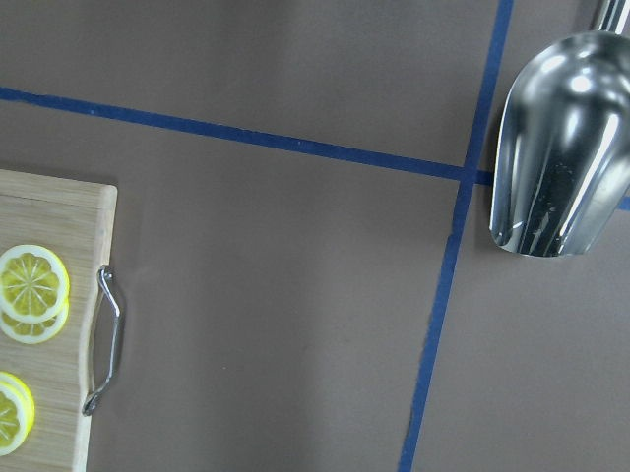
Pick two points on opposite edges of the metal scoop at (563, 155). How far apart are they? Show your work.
True span ≈ 14.5 cm
Edges: (555, 256), (573, 34)
Apparent span = √((573 - 555)² + (256 - 34)²) = 223 px
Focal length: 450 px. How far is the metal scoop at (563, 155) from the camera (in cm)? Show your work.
Distance from the camera = focal length · true span / apparent span = 450 · 14.5 / 223 = 29.3 cm
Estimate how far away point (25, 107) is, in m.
0.35
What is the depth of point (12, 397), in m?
0.34
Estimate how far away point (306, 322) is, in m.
0.35
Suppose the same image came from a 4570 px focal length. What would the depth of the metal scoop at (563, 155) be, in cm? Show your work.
Distance from the camera = focal length · true span / apparent span = 4570 · 14.5 / 223 = 297.2 cm
